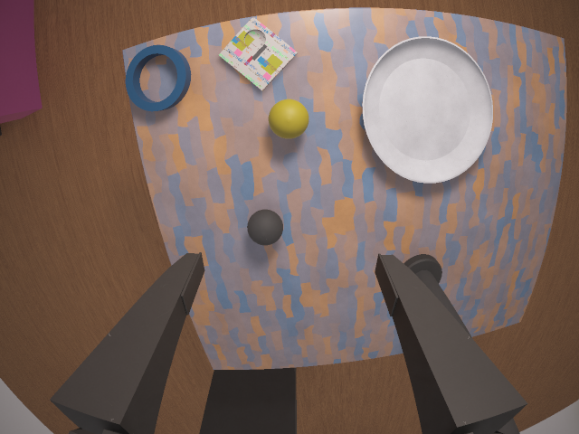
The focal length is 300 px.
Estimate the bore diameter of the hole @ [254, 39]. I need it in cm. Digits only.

3.2

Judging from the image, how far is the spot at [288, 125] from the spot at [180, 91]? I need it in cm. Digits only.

16.9

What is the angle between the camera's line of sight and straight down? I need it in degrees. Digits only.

23

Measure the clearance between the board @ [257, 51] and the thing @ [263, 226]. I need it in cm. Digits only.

18.0

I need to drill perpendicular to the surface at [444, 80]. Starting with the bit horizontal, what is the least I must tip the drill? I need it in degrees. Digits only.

90

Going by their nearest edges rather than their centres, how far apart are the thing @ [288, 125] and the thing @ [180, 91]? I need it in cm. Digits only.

13.3

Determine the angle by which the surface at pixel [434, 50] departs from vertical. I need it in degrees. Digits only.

60

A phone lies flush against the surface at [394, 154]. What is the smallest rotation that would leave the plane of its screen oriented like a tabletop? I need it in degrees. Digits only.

25

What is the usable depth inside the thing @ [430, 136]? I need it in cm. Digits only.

2.4

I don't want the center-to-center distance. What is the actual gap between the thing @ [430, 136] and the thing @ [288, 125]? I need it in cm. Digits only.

7.7

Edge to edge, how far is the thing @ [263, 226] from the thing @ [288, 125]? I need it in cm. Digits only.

11.4

